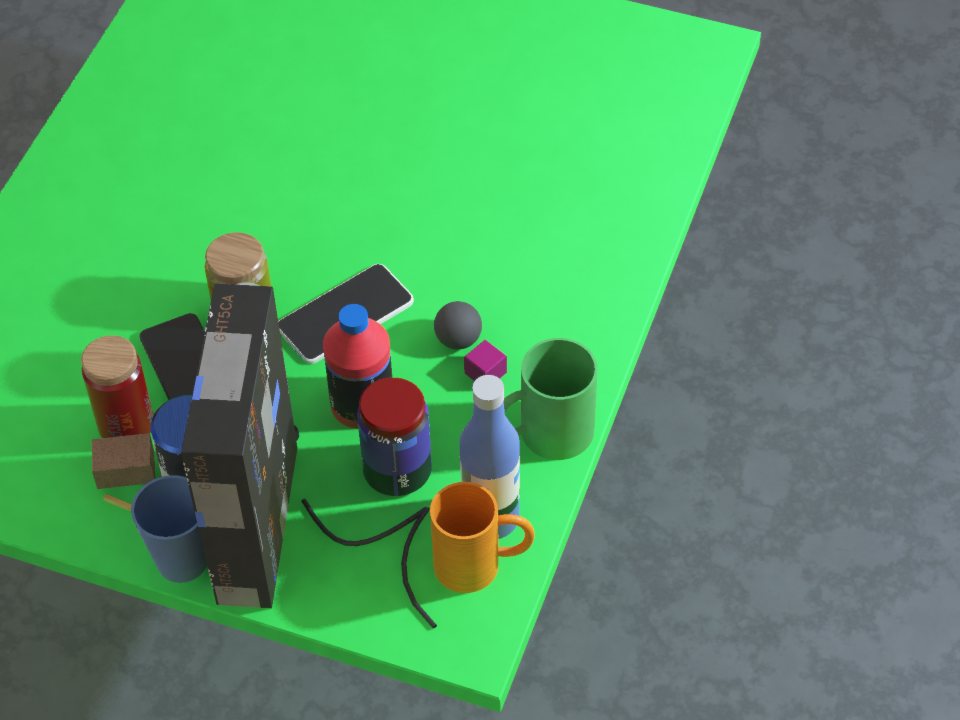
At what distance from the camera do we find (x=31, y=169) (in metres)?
2.48

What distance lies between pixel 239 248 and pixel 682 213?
52.5 cm

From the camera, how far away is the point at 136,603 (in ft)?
9.49

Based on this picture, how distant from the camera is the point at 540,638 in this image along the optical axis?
285.1 centimetres

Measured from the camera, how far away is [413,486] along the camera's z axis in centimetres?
218.3

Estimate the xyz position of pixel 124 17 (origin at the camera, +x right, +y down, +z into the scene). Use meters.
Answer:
(-0.451, -0.434, 2.630)

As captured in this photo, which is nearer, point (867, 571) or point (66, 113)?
point (66, 113)

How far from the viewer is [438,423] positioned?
2.25 meters

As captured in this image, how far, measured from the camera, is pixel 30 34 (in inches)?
140.24

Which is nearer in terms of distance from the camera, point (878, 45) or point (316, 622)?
point (316, 622)

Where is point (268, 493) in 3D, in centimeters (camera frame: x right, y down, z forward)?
(-20.9, 13.2, 205.3)

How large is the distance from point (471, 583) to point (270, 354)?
0.32 meters

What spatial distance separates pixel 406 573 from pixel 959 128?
1645 millimetres

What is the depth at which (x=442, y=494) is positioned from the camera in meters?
2.08

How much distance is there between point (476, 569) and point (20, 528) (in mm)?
488

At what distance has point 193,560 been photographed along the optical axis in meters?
2.10

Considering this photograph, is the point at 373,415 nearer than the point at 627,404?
Yes
